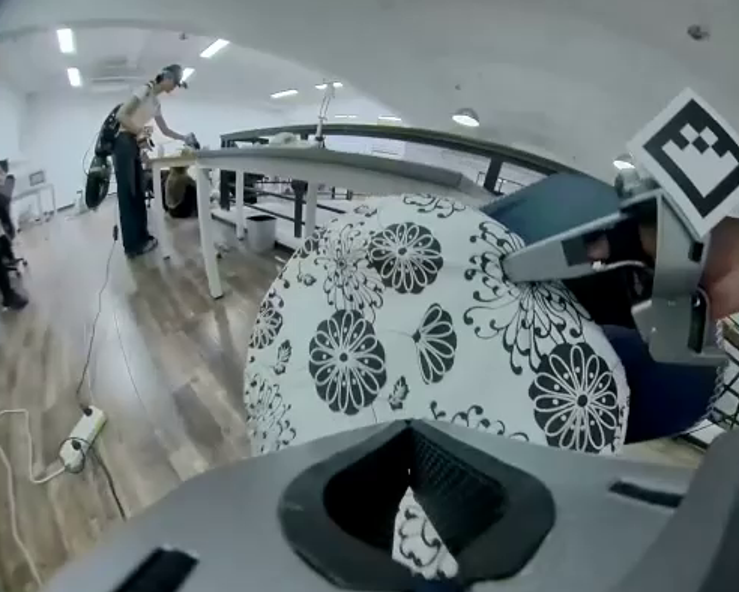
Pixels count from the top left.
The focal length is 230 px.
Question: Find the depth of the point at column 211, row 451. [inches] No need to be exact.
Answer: Maybe 22in.

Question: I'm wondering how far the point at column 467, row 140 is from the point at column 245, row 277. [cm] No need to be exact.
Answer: They're about 154cm apart.

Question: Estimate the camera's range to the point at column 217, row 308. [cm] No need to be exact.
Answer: Estimated at 113cm.

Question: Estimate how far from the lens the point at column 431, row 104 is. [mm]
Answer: Its depth is about 4172mm.

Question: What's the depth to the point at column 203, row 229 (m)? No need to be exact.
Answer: 1.01m from the camera.

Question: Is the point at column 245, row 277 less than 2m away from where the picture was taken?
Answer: yep

